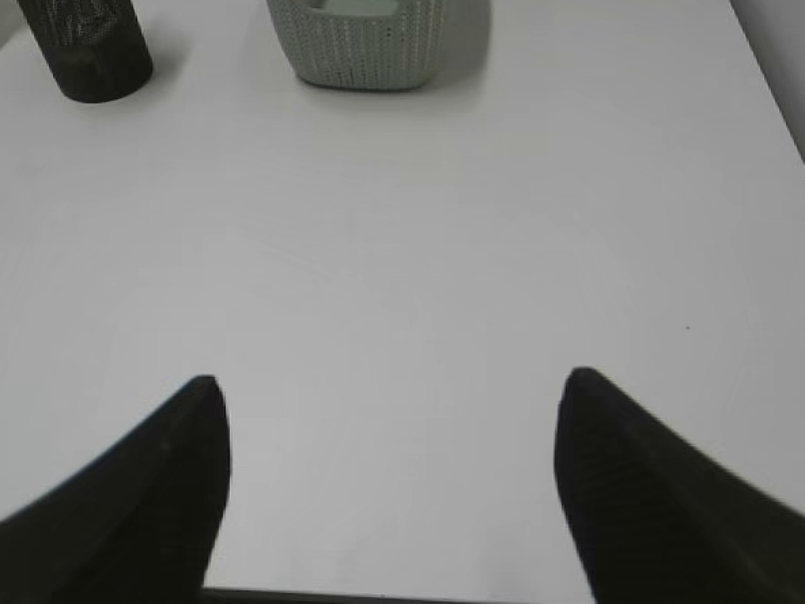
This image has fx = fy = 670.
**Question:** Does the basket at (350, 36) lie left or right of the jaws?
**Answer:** left

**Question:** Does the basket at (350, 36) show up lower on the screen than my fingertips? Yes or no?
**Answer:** no

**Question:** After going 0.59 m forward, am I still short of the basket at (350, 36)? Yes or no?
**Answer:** no

